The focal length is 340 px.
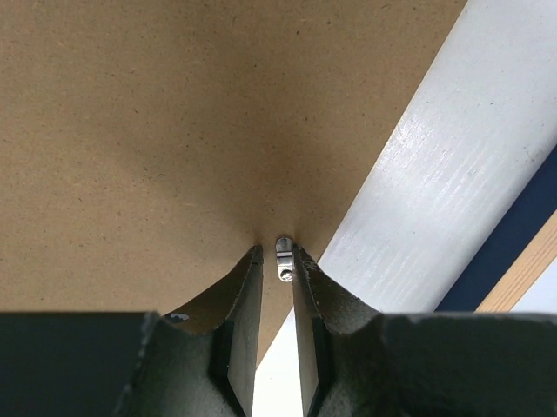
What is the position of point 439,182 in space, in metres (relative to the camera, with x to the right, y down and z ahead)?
(0.064, -0.011, 0.142)

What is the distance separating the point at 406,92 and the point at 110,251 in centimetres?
14.2

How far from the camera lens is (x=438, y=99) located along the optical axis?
12.7cm

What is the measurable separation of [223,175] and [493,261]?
123 mm

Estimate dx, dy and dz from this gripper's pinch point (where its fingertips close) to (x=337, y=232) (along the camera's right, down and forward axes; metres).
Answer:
(0.026, -0.007, 0.003)

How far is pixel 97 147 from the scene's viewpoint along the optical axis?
0.443 ft

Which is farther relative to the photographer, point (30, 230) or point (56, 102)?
point (30, 230)

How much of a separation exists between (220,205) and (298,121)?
4.8 centimetres

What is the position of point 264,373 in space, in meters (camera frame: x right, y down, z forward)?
(-0.011, 0.094, 0.195)

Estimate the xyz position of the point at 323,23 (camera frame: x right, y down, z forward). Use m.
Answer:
(0.013, -0.063, 0.115)

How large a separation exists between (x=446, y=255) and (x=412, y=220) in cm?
2.7

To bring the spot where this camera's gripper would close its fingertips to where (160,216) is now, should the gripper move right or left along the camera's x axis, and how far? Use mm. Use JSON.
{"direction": "left", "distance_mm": 51}

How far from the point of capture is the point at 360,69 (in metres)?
0.121

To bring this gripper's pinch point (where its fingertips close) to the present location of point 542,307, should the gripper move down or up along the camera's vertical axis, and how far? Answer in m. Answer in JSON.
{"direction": "down", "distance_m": 0.032}

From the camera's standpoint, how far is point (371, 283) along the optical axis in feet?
0.539

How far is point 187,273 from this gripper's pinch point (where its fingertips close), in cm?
4.7

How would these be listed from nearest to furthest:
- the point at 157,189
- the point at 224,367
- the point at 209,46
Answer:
the point at 224,367 < the point at 209,46 < the point at 157,189

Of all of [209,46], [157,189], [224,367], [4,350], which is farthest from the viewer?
[157,189]

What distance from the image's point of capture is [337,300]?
0.286ft

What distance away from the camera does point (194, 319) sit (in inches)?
2.84

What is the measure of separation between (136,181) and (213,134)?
0.039 metres

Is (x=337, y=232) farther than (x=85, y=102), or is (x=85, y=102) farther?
(x=337, y=232)

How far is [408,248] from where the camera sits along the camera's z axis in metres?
0.156

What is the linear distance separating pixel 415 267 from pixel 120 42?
0.499 feet

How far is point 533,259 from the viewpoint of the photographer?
14.1 centimetres

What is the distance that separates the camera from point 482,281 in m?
0.153

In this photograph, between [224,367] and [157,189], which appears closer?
[224,367]
